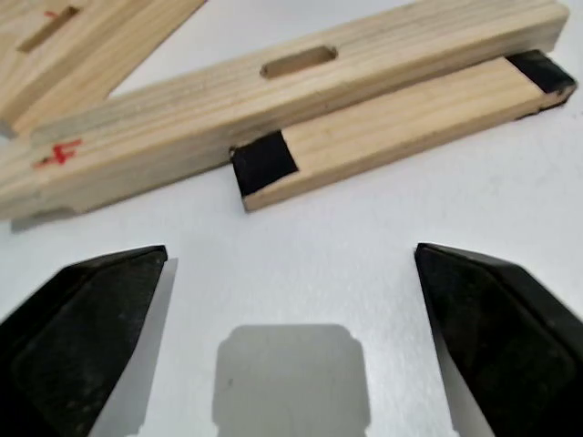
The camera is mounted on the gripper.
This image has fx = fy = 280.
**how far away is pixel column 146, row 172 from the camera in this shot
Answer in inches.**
4

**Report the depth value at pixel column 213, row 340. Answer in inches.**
4

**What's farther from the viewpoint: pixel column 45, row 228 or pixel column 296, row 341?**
pixel column 45, row 228

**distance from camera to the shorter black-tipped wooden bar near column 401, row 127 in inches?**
4

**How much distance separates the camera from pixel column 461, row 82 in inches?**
5

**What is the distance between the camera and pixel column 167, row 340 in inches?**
4

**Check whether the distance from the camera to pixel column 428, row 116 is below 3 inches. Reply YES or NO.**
NO

